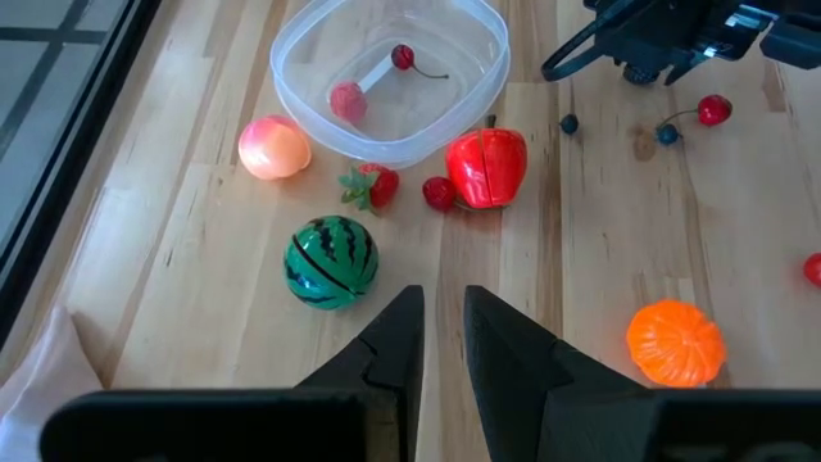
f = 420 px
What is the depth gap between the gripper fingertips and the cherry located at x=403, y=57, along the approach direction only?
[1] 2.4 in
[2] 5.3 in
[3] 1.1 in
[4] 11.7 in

4

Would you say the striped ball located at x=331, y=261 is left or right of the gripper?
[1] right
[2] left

2

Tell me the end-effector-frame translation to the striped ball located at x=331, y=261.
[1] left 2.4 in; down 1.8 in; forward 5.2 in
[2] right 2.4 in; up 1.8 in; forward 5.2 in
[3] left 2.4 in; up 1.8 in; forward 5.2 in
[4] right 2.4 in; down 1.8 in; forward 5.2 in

1

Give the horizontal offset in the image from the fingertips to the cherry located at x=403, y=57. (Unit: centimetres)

left 2.0 cm

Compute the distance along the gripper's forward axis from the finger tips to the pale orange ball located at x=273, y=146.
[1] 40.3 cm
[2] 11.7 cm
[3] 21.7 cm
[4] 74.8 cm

3

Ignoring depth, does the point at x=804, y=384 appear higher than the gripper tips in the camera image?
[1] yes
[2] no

2

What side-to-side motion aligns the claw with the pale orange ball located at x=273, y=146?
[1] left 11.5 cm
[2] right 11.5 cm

1

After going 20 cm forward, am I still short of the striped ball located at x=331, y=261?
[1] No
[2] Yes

1

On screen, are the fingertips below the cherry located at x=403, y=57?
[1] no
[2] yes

2

